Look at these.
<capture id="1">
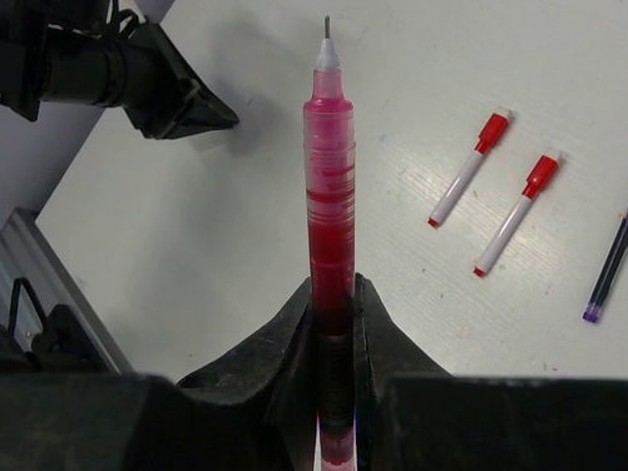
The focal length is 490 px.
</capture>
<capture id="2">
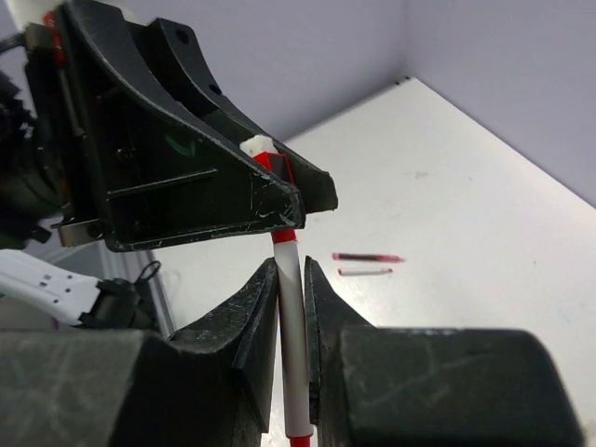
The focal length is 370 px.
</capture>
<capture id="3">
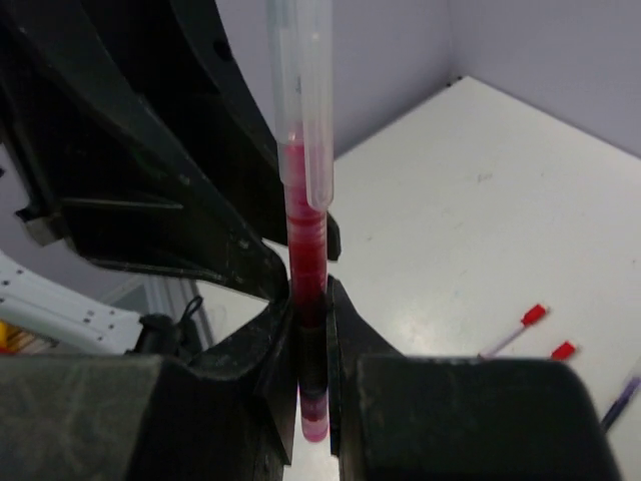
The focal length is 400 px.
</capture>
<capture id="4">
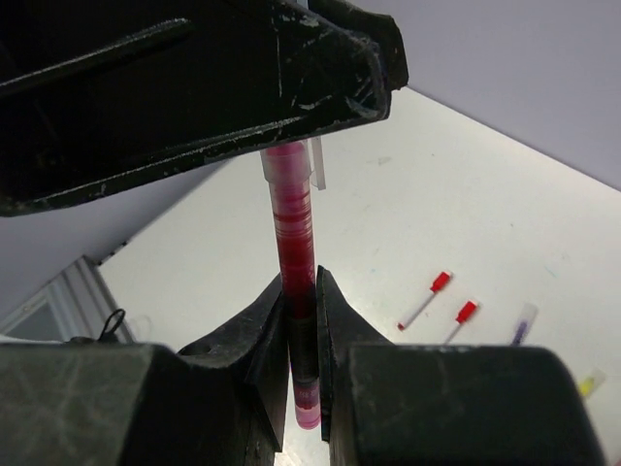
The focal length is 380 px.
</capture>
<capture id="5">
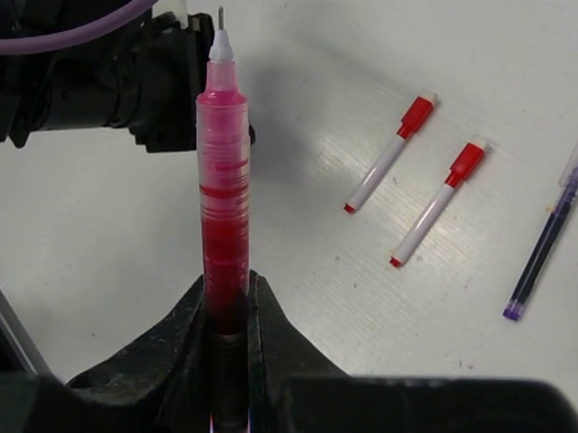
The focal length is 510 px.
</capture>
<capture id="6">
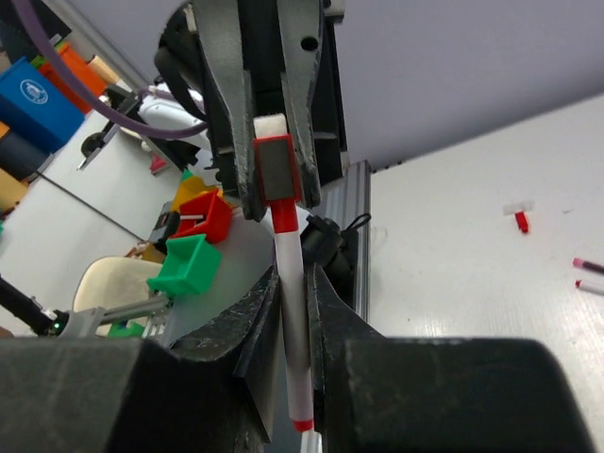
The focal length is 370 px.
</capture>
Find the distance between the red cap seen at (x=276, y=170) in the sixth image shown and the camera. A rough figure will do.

121 mm

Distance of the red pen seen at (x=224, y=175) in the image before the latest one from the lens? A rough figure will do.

103 mm

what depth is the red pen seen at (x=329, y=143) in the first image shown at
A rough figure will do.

96 mm

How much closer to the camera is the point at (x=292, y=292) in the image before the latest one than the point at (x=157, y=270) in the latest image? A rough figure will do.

1033 mm

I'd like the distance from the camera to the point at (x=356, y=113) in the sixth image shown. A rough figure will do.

750 mm

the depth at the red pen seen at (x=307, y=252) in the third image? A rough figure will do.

95 mm

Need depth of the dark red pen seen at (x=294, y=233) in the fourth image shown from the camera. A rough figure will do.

97 mm

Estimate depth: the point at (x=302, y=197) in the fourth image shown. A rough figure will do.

92 mm

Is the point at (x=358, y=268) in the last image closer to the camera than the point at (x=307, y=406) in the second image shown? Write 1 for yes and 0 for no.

0

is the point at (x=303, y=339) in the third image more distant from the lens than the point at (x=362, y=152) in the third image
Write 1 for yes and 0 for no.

0

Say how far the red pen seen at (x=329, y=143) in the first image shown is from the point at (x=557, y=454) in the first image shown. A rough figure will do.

75 mm

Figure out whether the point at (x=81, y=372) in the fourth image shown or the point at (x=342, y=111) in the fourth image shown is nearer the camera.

the point at (x=81, y=372) in the fourth image shown

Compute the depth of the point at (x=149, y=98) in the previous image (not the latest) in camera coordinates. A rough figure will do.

340 mm

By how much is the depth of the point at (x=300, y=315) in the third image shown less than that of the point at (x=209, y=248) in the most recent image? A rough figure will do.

767 mm

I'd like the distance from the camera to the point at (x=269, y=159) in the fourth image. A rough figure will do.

87 mm

